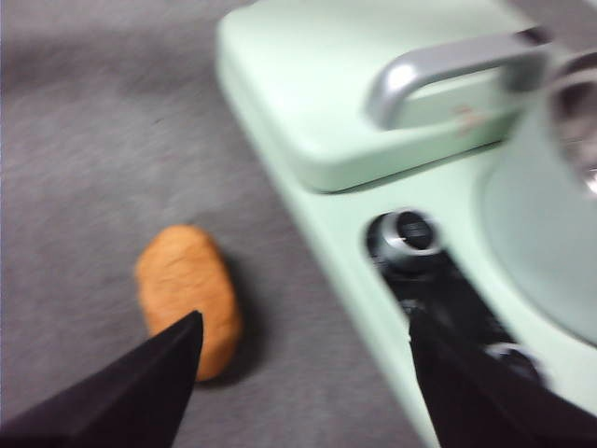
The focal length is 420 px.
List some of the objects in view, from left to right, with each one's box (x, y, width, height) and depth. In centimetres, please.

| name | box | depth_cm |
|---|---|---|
| mint green toy stove | [217, 0, 380, 446] | 25.6 |
| gray metal pot | [482, 52, 115, 292] | 21.3 |

